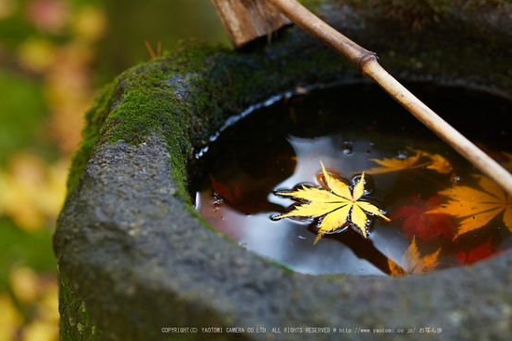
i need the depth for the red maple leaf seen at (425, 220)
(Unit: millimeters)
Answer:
371 mm.
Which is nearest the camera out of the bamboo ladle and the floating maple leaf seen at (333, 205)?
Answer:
The floating maple leaf.
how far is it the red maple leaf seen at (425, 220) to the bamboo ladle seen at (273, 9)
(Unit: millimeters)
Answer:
172 mm.
